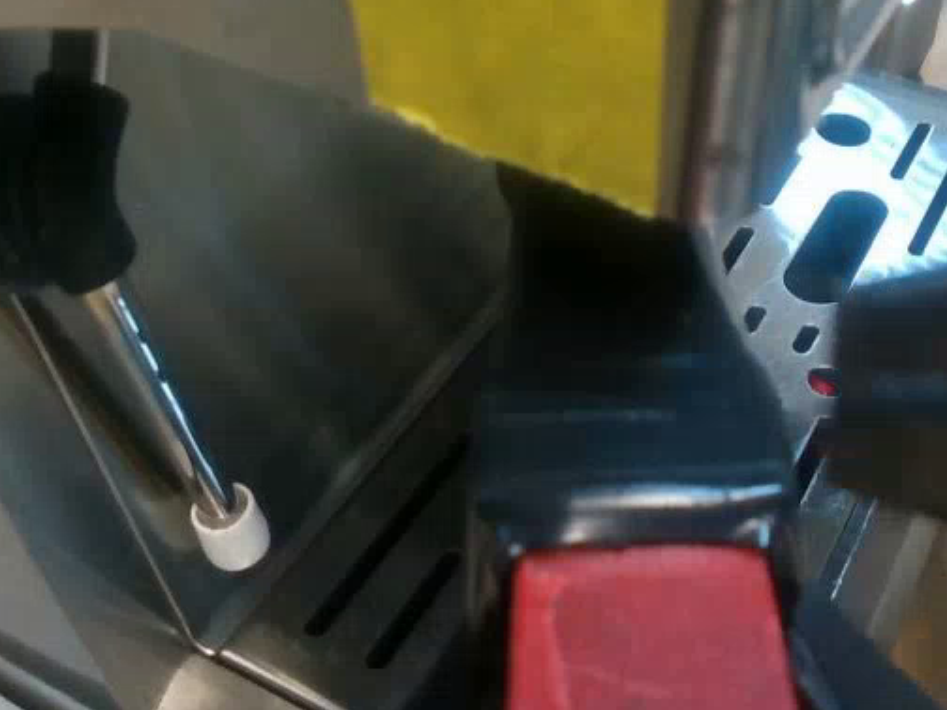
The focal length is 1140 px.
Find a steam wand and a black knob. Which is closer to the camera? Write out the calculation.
Steam wand: pixel (158, 406), depth ~ 19.7 cm
Black knob: pixel (46, 181), depth ~ 14.6 cm
Comparison: 14.6 < 19.7
Answer: black knob
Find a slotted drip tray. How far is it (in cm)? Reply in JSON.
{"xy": [910, 181], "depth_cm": 36.5}
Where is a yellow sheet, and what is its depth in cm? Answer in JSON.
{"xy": [515, 30], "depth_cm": 7.8}
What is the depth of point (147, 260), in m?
0.185
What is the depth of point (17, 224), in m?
0.148
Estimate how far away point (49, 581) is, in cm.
20.3
